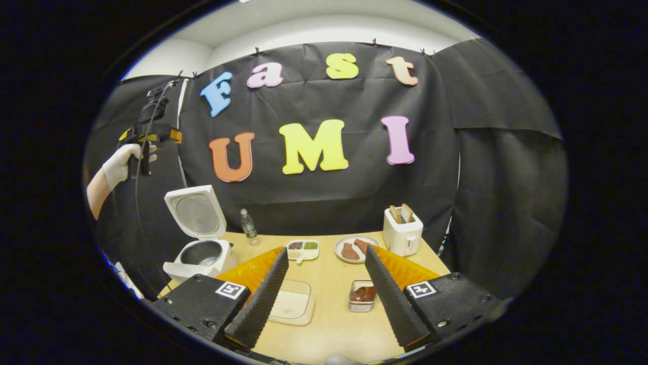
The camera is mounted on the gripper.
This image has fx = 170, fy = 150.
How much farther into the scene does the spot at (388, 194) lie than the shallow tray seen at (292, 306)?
I'd say 52.9 centimetres.
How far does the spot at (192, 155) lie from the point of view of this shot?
Roughly 73.1 centimetres from the viewpoint.
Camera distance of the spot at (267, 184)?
Depth: 87.5 centimetres.
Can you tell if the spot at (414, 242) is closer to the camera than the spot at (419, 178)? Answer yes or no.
Yes
